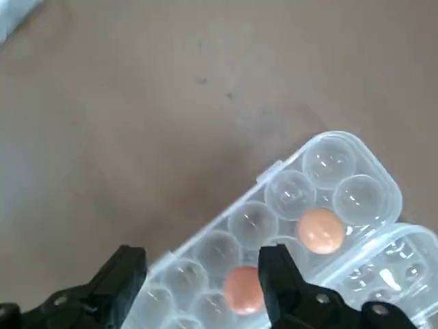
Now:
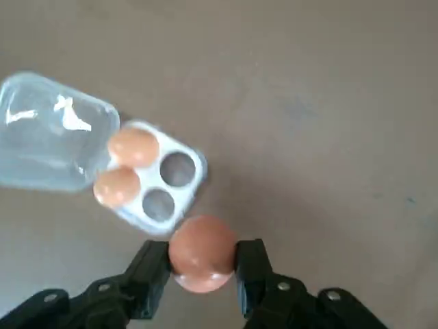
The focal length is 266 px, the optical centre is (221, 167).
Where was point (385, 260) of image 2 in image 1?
[190, 150]
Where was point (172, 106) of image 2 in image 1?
out of view
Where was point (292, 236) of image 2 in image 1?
[111, 98]
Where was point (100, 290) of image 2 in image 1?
on the gripper
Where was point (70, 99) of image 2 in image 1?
out of view
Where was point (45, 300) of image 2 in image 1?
on the gripper
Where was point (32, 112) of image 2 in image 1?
out of view
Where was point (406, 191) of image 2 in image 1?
[230, 86]
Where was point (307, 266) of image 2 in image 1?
[116, 133]
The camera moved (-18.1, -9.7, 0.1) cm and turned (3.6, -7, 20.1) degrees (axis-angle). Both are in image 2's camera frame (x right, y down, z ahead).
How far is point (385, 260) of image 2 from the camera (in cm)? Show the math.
In image 1: (190, 150)
Lens distortion: small
With the camera's turn undone = (190, 150) rotated by (-3.6, 7, -20.1) degrees = (221, 172)
Disparity in x = 221 - 385 = -164 px
Pixels from centre = 221 - 221 = 0 px
Depth = (focal length * move right - pixels from centre * move ahead) / disparity = (266 * (-18.1) - 0 * 0.1) / (-164) = (-4814.6 - 0) / (-164) = -4814.6 / (-164) = 29.4 cm
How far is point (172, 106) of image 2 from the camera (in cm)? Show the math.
In image 1: out of view, so can't triangulate
Depth by eye ≈ 30.8 cm
